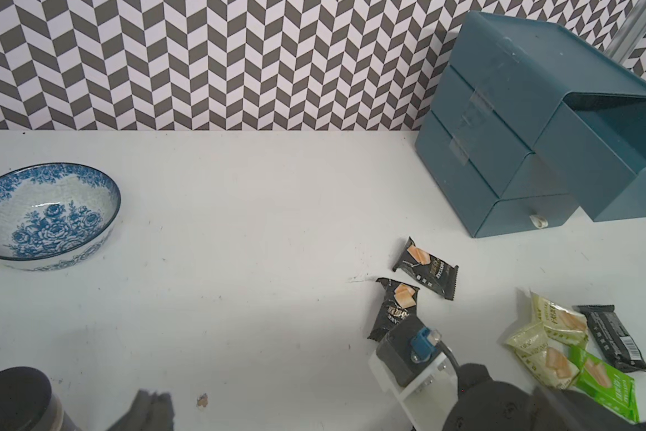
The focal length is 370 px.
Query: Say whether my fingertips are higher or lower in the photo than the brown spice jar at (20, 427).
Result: higher
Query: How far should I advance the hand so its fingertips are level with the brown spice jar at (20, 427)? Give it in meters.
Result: 0.067 metres
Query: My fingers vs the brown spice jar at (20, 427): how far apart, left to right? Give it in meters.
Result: left 0.173 metres
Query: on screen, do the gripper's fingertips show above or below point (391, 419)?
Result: above
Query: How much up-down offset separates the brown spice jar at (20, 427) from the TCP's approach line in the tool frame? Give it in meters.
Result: down 0.121 metres
